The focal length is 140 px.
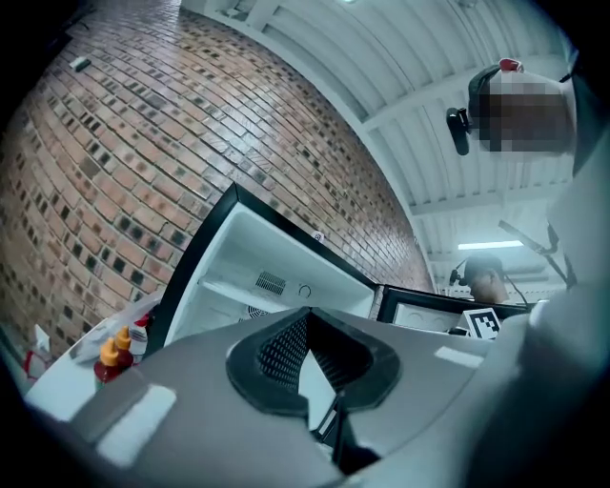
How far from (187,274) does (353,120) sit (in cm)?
157.4

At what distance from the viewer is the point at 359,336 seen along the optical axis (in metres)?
0.07

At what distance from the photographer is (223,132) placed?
1.507 feet

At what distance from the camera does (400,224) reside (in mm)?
1496

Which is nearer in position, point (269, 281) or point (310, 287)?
point (269, 281)

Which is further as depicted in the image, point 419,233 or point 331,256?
point 419,233

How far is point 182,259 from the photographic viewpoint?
141 mm

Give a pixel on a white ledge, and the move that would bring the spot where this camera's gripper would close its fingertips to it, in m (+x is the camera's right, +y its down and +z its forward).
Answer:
(229, 292), offset (-0.131, 0.029, 0.095)

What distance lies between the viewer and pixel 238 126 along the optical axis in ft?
1.63

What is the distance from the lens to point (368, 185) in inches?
42.39

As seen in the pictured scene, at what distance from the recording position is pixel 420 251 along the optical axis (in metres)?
2.12

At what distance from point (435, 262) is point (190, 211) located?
407.8 centimetres

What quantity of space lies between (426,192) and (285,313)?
2.45 metres

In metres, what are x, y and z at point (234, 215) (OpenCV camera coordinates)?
(-0.099, -0.034, 0.185)

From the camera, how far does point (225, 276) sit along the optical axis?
0.35 metres

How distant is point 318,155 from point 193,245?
81.8 cm

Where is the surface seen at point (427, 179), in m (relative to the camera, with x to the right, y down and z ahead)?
(1.599, -0.805, 1.498)

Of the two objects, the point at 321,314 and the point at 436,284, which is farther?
the point at 436,284
